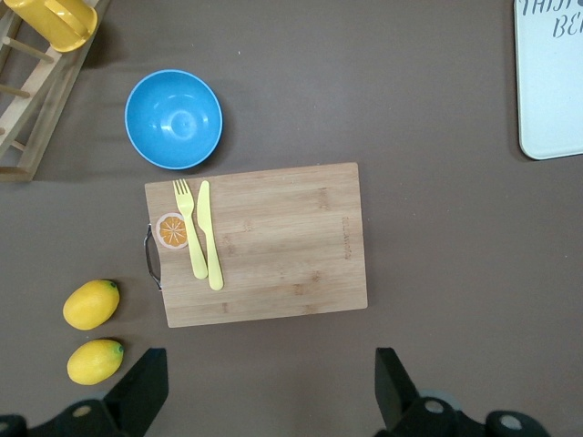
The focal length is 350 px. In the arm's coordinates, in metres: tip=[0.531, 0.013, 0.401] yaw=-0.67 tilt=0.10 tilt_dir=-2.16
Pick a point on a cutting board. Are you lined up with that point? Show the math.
Cutting board: at (288, 223)
Where the gripper would land: (285, 215)
Gap right in the image ≈ 0.004 m
Gap up in the image ≈ -0.013 m
Image right, in the arm's axes = (cos(yaw), sin(yaw)) = (cos(-0.67), sin(-0.67)) = (0.784, -0.621)
Image up, in the arm's axes = (-sin(yaw), cos(yaw)) = (0.621, 0.784)
Move = gap right × image right + gap up × image up = 0.004 × (0.784, -0.621) + (-0.013) × (0.621, 0.784) = (-0.005, -0.013) m
Target = tip + move = (0.531, 0.013) + (-0.005, -0.013) = (0.526, 0.000) m
Length of the move = √((-0.005)² + (-0.013)²) = 0.014 m
Lined up (within 0.02 m)? 0.014 < 0.02, so yes
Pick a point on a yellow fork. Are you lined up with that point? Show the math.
Yellow fork: at (185, 200)
Where the gripper would land: (285, 215)
Gap right in the image ≈ -0.153 m
Gap up in the image ≈ 0.027 m
Image right, in the arm's axes = (cos(yaw), sin(yaw)) = (cos(-0.67), sin(-0.67)) = (0.784, -0.621)
Image up, in the arm's axes = (-sin(yaw), cos(yaw)) = (0.621, 0.784)
Move = gap right × image right + gap up × image up = -0.153 × (0.784, -0.621) + 0.027 × (0.621, 0.784) = (-0.103, 0.116) m
Target = tip + move = (0.531, 0.013) + (-0.103, 0.116) = (0.428, 0.129) m
Length of the move = √((-0.103)² + 0.116²) = 0.155 m
Lined up (within 0.02 m)? 0.155 ≥ 0.02, so no
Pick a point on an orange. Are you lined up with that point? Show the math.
Orange: at (170, 228)
Where the gripper would land: (285, 215)
Gap right in the image ≈ -0.178 m
Gap up in the image ≈ -0.015 m
Image right, in the arm's axes = (cos(yaw), sin(yaw)) = (cos(-0.67), sin(-0.67)) = (0.784, -0.621)
Image up, in the arm's axes = (-sin(yaw), cos(yaw)) = (0.621, 0.784)
Move = gap right × image right + gap up × image up = -0.178 × (0.784, -0.621) + (-0.015) × (0.621, 0.784) = (-0.149, 0.099) m
Target = tip + move = (0.531, 0.013) + (-0.149, 0.099) = (0.382, 0.112) m
Length of the move = √((-0.149)² + 0.099²) = 0.179 m
Lined up (within 0.02 m)? 0.179 ≥ 0.02, so no
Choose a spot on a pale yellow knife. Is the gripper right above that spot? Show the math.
Pale yellow knife: at (203, 205)
Where the gripper would land: (285, 215)
Gap right in the image ≈ -0.126 m
Gap up in the image ≈ 0.019 m
Image right, in the arm's axes = (cos(yaw), sin(yaw)) = (cos(-0.67), sin(-0.67)) = (0.784, -0.621)
Image up, in the arm's axes = (-sin(yaw), cos(yaw)) = (0.621, 0.784)
Move = gap right × image right + gap up × image up = -0.126 × (0.784, -0.621) + 0.019 × (0.621, 0.784) = (-0.087, 0.093) m
Target = tip + move = (0.531, 0.013) + (-0.087, 0.093) = (0.444, 0.106) m
Length of the move = √((-0.087)² + 0.093²) = 0.127 m
Lined up (within 0.02 m)? 0.127 ≥ 0.02, so no
